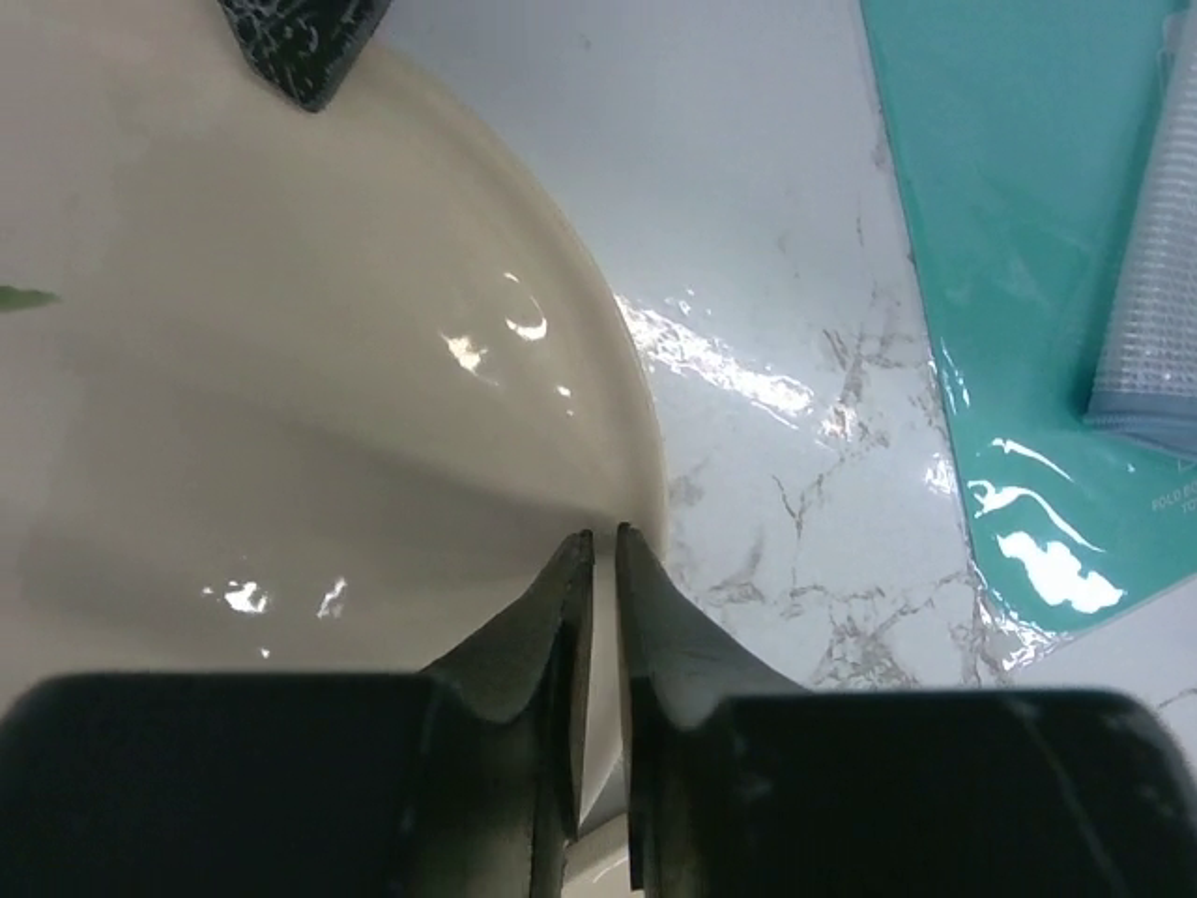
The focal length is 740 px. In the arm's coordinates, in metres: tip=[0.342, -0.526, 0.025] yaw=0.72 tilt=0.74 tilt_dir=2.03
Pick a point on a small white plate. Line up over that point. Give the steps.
Small white plate: at (322, 393)
Spot straight below the gripper: (593, 533)
Gap right in the picture: about -0.052 m
Gap up in the picture: about 0.031 m
Picture right, in the arm's axes = (cos(yaw), sin(yaw)) = (cos(0.72), sin(0.72)) = (0.752, 0.659)
Picture up, in the arm's axes = (-sin(yaw), cos(yaw)) = (-0.659, 0.752)
Move = gap right * picture right + gap up * picture up = -0.052 * (0.752, 0.659) + 0.031 * (-0.659, 0.752) = (-0.060, -0.011) m
Goal = tip + move = (0.342, -0.526) + (-0.060, -0.011) = (0.282, -0.537) m
Length of the move = sqrt((-0.060)^2 + (-0.011)^2) = 0.061 m
Lined up before moving (within 0.02 m)? 0.061 >= 0.02, so no
